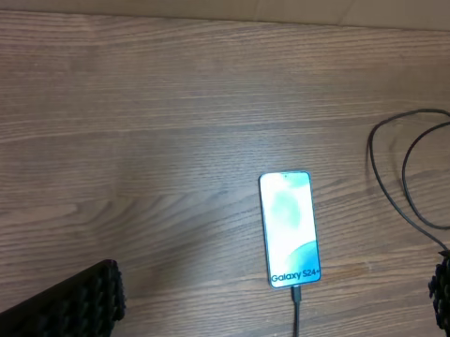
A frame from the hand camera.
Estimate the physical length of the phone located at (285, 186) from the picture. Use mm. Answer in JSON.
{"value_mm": 158}
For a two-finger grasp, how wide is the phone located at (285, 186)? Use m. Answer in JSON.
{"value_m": 0.074}
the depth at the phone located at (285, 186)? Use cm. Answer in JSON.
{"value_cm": 43.6}
